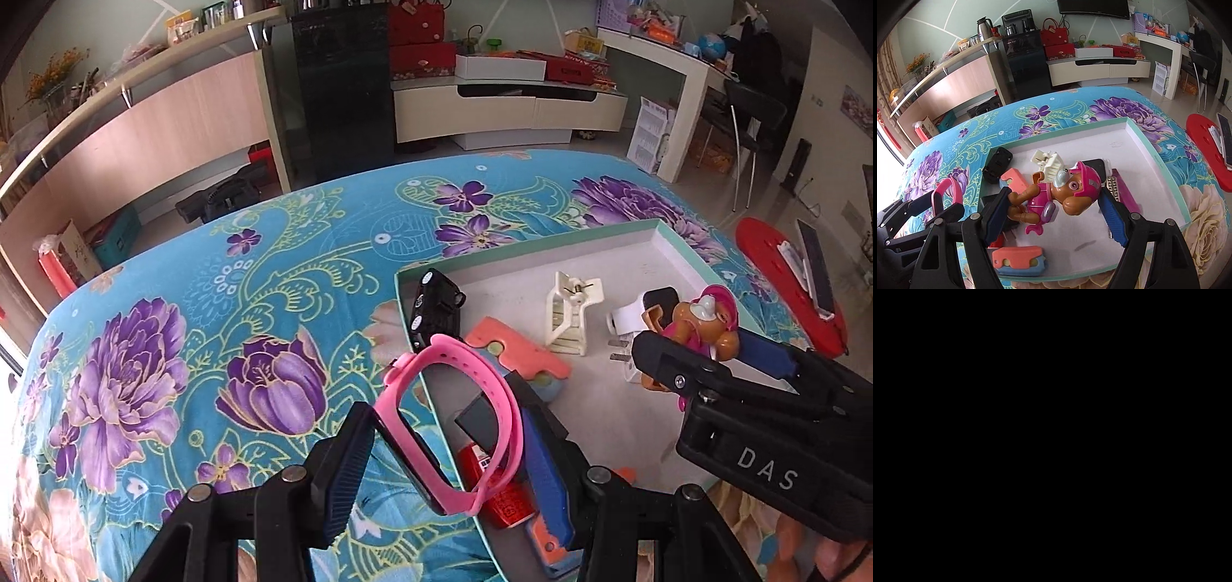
[request] Report the depth value at the watch seen at column 943, row 190. Use mm.
[reply] 130mm.
[request] So how far is the spot at column 1119, row 127 from the black toy car seen at column 997, row 166? Use mm.
[reply] 248mm.
[request] Work out how far the spot at column 1006, row 117 is from the camera's viewpoint. Use mm.
[reply] 358mm.
[request] is the spot at column 1128, row 51 more distant from the lens than the brown toy dog seen at column 1061, row 196
Return a boolean.
[reply] True
